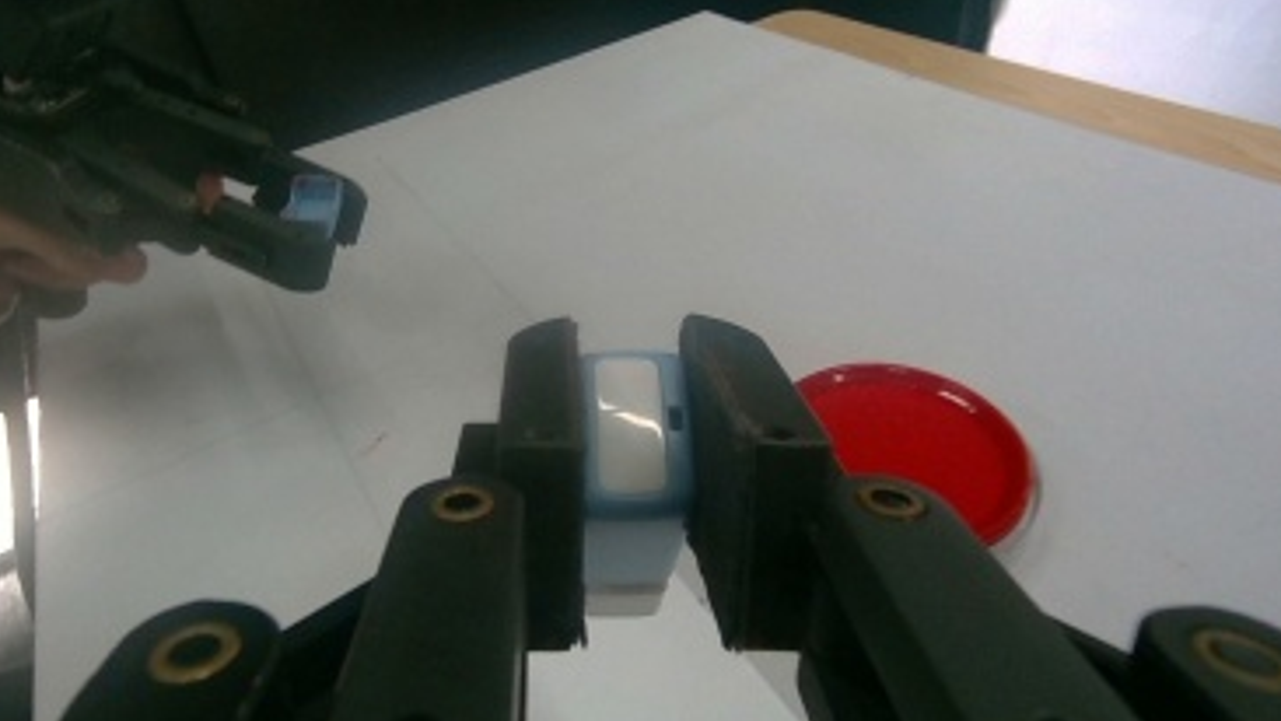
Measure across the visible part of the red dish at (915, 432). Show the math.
Actual size ≈ 7.2 cm
Opposite edges: (810, 378), (1033, 495)
Apparent size = √((1033 − 810)² + (495 − 378)²) = 252 px
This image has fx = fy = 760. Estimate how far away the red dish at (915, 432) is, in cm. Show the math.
Depth = focal length × actual size ÷ apparent size = 760 × 7.2 ÷ 252 = 21.7 cm
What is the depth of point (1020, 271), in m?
0.306
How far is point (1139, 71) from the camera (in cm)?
140.2
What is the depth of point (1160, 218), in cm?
31.9
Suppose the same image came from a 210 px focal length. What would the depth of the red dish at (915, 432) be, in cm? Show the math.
Depth = focal length × actual size ÷ apparent size = 210 × 7.2 ÷ 252 = 6.0 cm
